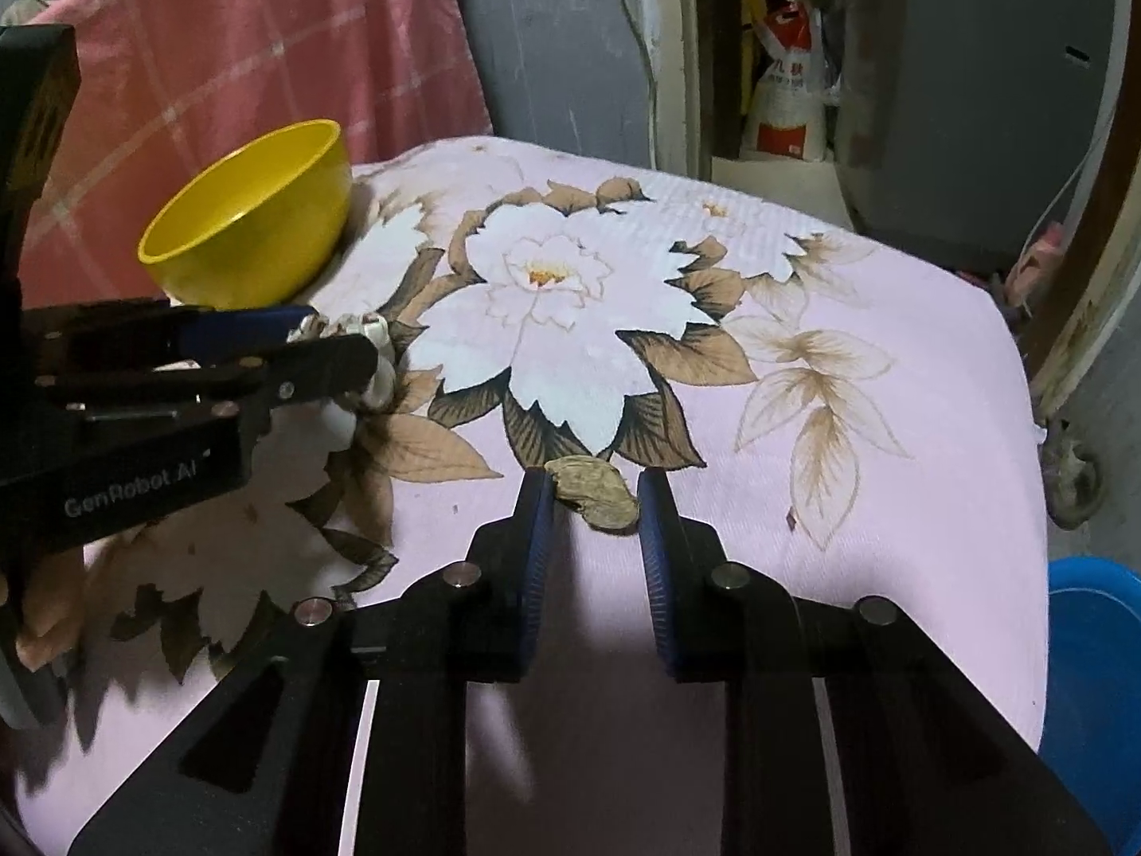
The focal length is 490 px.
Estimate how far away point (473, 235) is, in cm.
19.2
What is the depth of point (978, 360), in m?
0.14
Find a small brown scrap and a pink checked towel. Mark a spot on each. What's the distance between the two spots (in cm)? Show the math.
Small brown scrap: at (596, 490), depth ~ 12.5 cm
Pink checked towel: at (273, 25), depth ~ 24.9 cm
Gap in the image plane ~ 37.3 cm
Depth gap = 24.9 - 12.5 = 12.4 cm
Distance = sqrt(gap in the image plane**2 + depth gap**2) = sqrt(37.3**2 + 12.4**2) = 39.3 cm
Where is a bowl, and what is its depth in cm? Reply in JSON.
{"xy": [253, 216], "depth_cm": 17.3}
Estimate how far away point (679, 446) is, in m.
0.13
